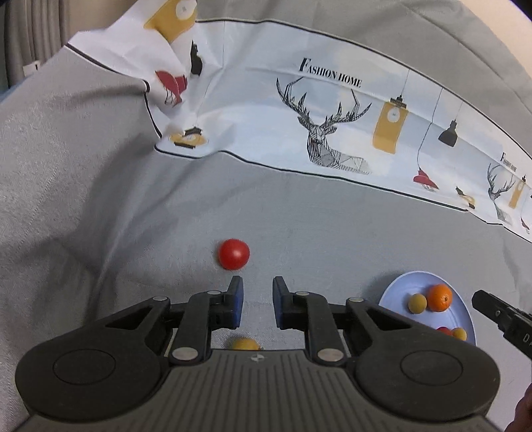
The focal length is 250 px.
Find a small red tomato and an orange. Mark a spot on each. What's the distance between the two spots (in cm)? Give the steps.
Small red tomato: pixel (233, 252), depth ≈ 24.6 cm
Orange: pixel (440, 294), depth ≈ 25.6 cm
Difference in the image plane ≈ 27.6 cm
Depth difference = 25.6 − 24.6 = 1.0 cm
Total distance = √(difference in the image plane² + depth difference²) = √(27.6² + 1.0²) = 27.6 cm
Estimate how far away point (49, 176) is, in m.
0.124
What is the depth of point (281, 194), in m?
0.338
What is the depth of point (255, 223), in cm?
30.1
